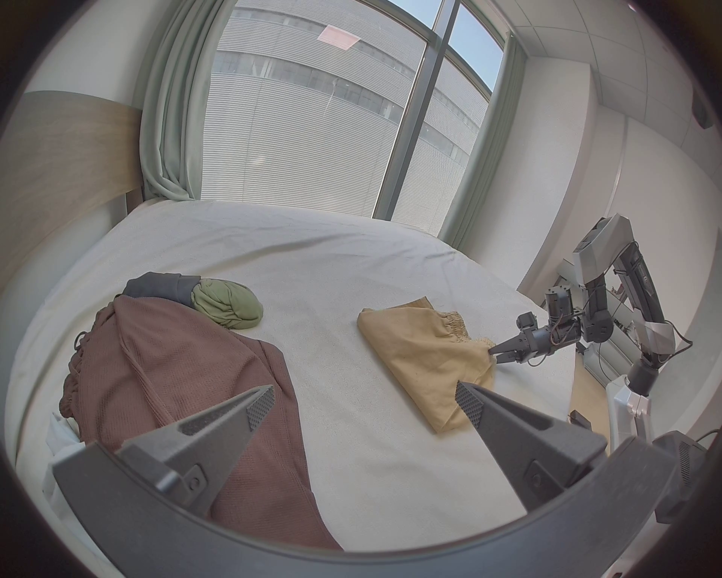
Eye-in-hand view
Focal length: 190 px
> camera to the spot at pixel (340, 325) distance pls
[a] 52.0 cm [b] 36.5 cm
[b] 36.5 cm
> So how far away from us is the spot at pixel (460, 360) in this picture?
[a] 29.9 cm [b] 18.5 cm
[a] 29.9 cm
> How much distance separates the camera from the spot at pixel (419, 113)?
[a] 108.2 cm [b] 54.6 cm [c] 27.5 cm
[a] 108.2 cm
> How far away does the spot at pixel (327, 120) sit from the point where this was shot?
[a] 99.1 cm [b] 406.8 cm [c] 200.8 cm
[a] 99.1 cm
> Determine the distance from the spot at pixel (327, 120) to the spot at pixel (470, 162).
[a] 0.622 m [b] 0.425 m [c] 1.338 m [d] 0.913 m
[c] 1.338 m
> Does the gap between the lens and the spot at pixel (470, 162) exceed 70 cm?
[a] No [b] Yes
[b] Yes
